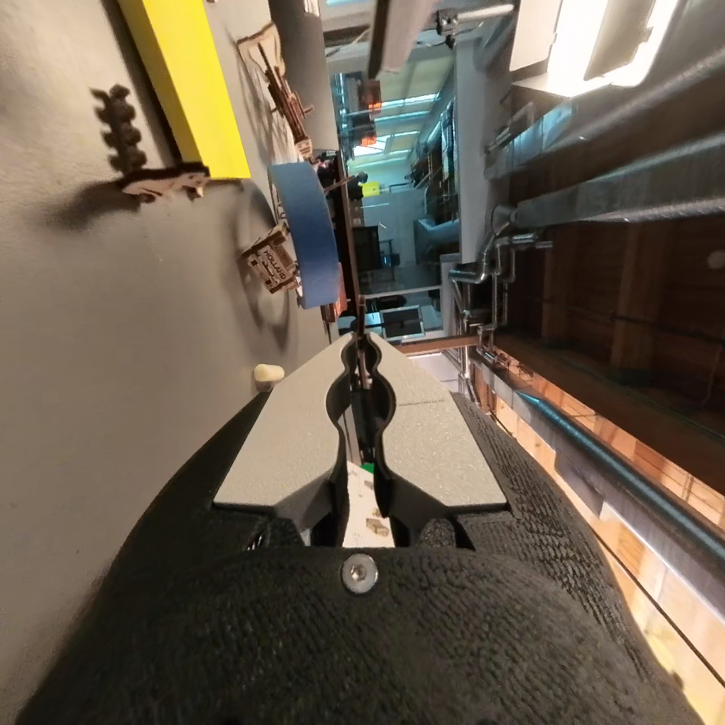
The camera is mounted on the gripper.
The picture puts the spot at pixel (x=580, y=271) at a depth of 3682 mm.
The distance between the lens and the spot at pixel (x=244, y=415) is 88 mm.
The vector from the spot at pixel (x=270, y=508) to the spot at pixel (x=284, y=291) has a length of 214 mm.
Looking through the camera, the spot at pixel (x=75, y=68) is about 78 mm away.
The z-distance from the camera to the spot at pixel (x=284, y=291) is 252 mm.
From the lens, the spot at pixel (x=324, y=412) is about 89 mm away.
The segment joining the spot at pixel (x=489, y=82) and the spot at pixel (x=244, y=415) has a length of 5969 mm.
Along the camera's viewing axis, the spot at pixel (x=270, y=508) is 64 mm out.
